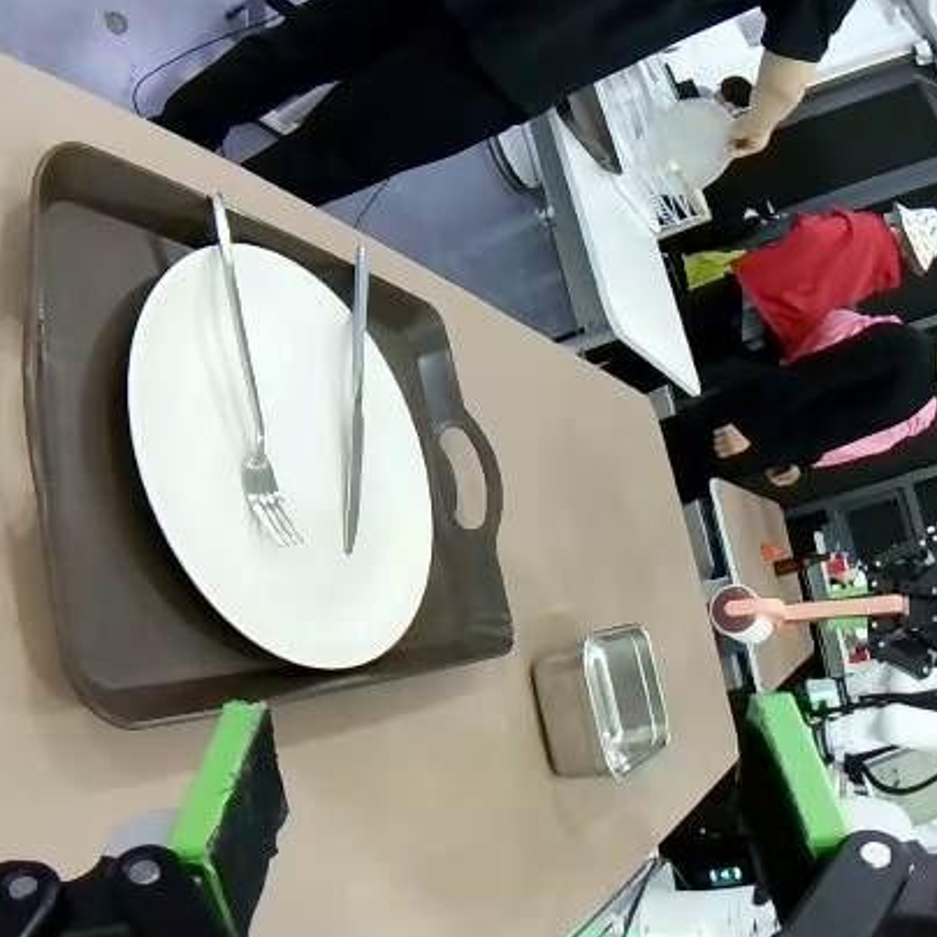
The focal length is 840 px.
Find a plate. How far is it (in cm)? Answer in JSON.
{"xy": [281, 451], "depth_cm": 47.9}
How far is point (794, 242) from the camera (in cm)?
262.2
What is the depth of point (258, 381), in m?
0.474
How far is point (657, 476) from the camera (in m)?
1.221
